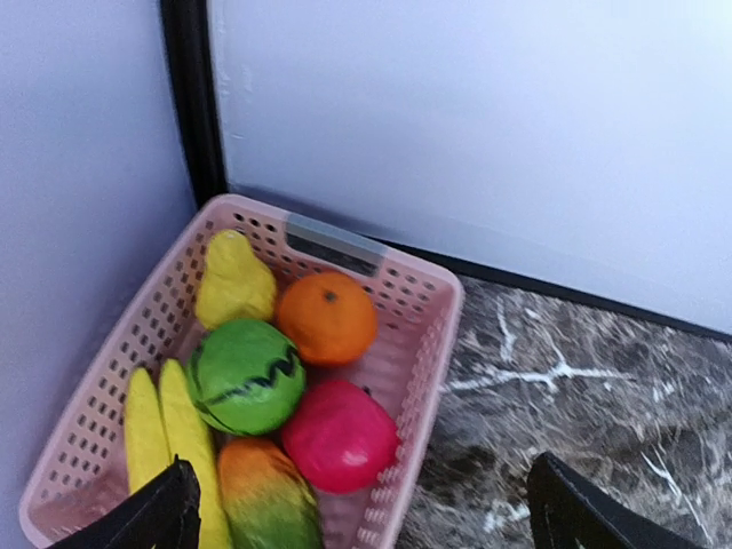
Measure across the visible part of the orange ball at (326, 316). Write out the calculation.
Real size ≈ 7.5 cm
Endpoints: (298, 278), (359, 358)
Apparent size = √((359 − 298)² + (358 − 278)²) = 101 px
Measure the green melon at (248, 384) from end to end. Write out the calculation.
Real size ≈ 7.5 cm
Endpoints: (219, 326), (272, 431)
Apparent size = √((272 − 219)² + (431 − 326)²) = 118 px
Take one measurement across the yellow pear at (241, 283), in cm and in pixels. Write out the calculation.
Real size ≈ 6.0 cm
Endpoints: (202, 276), (277, 291)
Apparent size = √((277 − 202)² + (291 − 276)²) = 76 px
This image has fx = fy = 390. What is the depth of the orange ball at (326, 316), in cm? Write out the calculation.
Depth = focal length × real size / apparent size = 390 × 7.5 / 101 = 29.0 cm
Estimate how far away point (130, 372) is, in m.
0.248
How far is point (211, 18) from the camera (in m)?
0.254
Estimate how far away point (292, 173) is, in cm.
37.6
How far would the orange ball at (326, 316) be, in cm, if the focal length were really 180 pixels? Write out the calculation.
Depth = focal length × real size / apparent size = 180 × 7.5 / 101 = 13.4 cm
